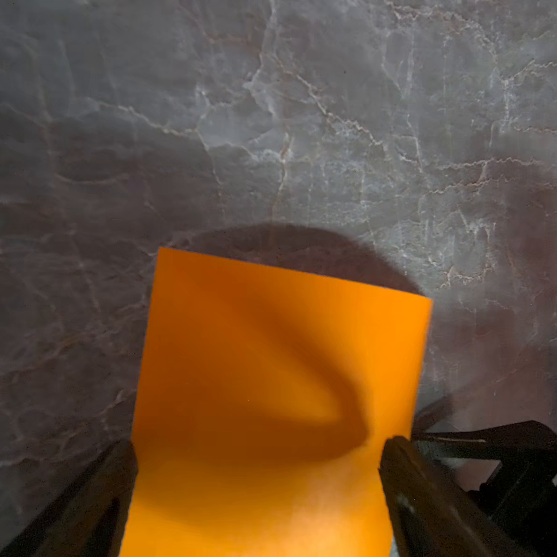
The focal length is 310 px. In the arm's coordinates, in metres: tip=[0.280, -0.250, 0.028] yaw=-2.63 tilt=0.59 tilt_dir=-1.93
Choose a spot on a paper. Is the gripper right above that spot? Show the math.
Paper: pixel (281, 364)
Where the gripper would land: (237, 424)
Error right in the picture: about 0.017 m
Error up in the picture: about 0.018 m
Picture right, in the arm's axes = (cos(yaw), sin(yaw)) = (cos(-2.63), sin(-2.63)) = (-0.872, -0.490)
Picture up, in the arm's axes = (-sin(yaw), cos(yaw)) = (0.490, -0.872)
Move = error right * picture right + error up * picture up = 0.017 * (-0.872, -0.490) + 0.018 * (0.490, -0.872) = (-0.006, -0.024) m
New position = tip + move = (0.280, -0.250) + (-0.006, -0.024) = (0.274, -0.274) m
Distance to move = sqrt((-0.006)^2 + (-0.024)^2) = 0.025 m
Lined up (within 0.02 m)? 0.025 >= 0.02, so no
